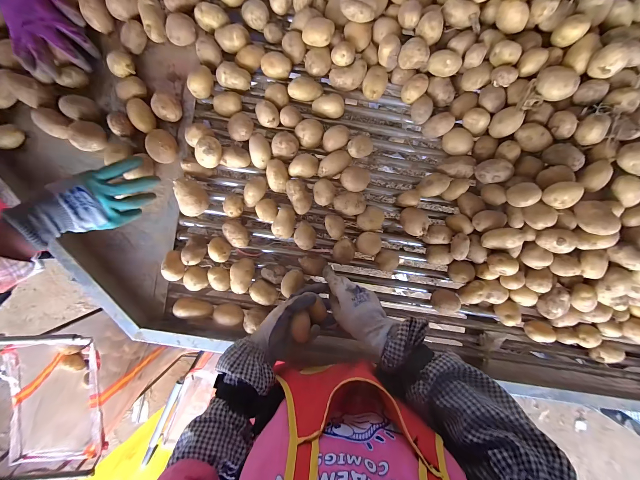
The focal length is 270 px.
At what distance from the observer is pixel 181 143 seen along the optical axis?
54.7cm

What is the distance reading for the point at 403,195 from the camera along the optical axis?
535 millimetres

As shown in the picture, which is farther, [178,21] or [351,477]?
[178,21]

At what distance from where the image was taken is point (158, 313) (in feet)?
1.81

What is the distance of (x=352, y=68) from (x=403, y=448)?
580mm

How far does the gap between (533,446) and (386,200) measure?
16.53 inches

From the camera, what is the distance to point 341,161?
1.729ft

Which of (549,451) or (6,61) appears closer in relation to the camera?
(549,451)

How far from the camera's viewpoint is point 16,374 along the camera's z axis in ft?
2.10

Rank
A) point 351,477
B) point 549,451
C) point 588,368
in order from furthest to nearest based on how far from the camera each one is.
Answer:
point 588,368, point 549,451, point 351,477

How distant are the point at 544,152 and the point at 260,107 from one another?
20.83 inches

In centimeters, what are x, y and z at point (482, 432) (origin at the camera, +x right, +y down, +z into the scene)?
(19.1, 22.6, 32.0)

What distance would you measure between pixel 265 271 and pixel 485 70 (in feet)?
1.81

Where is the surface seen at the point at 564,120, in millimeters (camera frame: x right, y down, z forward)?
(422, -206, 468)

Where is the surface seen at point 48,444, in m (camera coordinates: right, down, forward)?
(-0.677, 0.510, 0.678)

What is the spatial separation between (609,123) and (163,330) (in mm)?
881

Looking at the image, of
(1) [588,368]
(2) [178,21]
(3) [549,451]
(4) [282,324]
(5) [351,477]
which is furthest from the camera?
(1) [588,368]

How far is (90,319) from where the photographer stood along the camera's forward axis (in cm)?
73.5

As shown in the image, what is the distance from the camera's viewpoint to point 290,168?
516 mm

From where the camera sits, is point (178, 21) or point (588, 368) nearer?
point (178, 21)

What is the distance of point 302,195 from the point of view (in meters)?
0.52

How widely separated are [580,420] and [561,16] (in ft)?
6.63

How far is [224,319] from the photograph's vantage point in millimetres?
524
